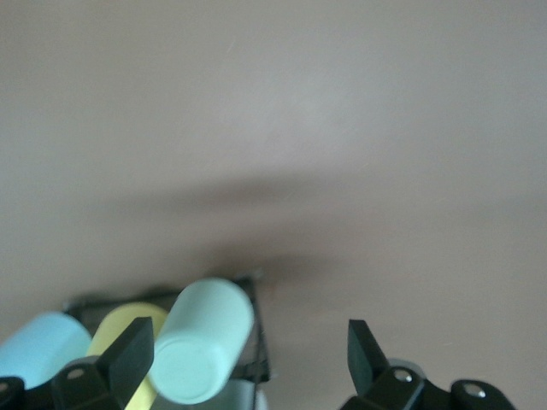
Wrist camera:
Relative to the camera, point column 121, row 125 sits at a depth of 36 cm.
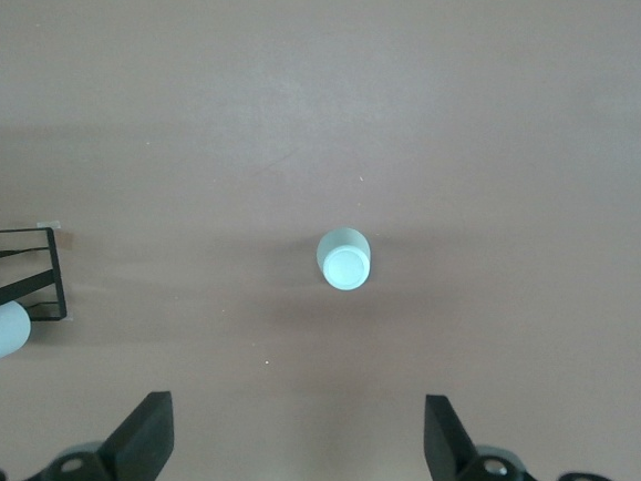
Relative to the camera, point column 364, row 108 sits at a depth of 56 cm.
